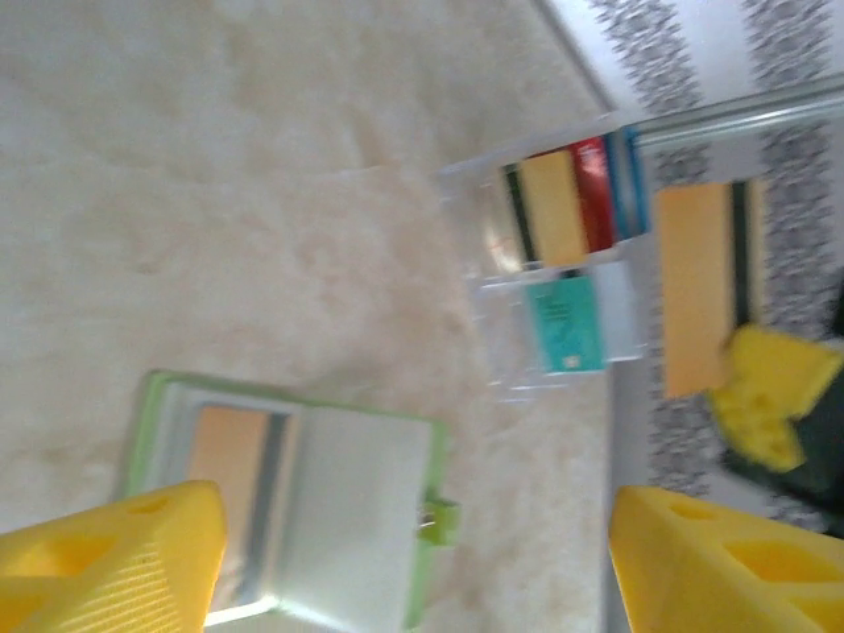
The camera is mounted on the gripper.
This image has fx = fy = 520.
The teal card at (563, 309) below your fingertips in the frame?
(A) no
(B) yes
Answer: (A) no
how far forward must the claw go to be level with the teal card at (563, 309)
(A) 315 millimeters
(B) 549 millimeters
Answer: (A) 315 millimeters
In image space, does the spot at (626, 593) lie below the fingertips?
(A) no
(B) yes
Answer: (B) yes
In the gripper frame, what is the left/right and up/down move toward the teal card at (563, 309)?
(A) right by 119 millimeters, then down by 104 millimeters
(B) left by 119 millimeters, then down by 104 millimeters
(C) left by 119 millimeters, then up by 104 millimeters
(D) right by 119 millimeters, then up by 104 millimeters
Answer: (A) right by 119 millimeters, then down by 104 millimeters
